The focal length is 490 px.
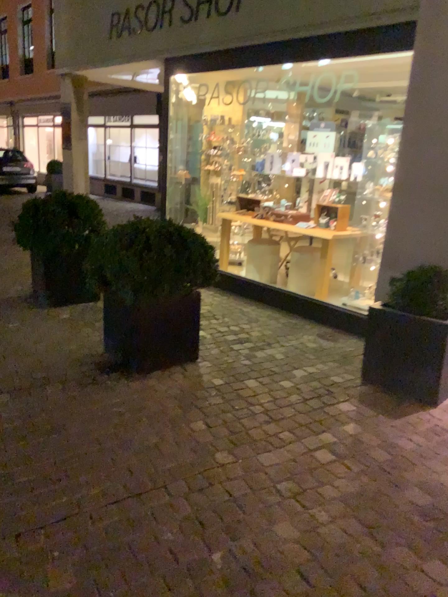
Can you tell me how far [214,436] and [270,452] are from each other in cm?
31

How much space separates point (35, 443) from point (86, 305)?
2.32 meters

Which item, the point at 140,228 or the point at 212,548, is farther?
the point at 140,228

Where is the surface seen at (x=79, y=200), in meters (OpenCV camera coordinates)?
(-1.30, -0.83, 4.46)

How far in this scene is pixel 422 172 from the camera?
11.4 ft

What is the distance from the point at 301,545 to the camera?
1.84 metres

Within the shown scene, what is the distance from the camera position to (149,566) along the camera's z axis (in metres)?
1.72

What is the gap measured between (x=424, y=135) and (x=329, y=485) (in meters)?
2.48

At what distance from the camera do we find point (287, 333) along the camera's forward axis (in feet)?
13.6

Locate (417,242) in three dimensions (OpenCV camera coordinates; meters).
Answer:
(1.40, -0.36, 3.54)

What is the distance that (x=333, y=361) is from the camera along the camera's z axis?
357cm

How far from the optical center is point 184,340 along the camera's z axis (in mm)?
3408

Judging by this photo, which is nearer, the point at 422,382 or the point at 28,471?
the point at 28,471

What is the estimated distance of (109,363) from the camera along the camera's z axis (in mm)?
3248

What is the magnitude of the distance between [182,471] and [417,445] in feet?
3.99

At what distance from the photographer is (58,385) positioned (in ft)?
9.98

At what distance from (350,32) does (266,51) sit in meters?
0.84

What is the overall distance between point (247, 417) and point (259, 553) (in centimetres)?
100

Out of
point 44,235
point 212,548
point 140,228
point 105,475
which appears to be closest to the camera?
point 212,548

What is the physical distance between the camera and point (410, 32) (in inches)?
136

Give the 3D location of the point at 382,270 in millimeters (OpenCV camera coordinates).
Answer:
(1218, -164, 3754)

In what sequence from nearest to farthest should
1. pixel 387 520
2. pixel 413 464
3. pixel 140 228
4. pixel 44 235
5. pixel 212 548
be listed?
pixel 212 548 < pixel 387 520 < pixel 413 464 < pixel 140 228 < pixel 44 235

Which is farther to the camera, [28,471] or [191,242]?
[191,242]
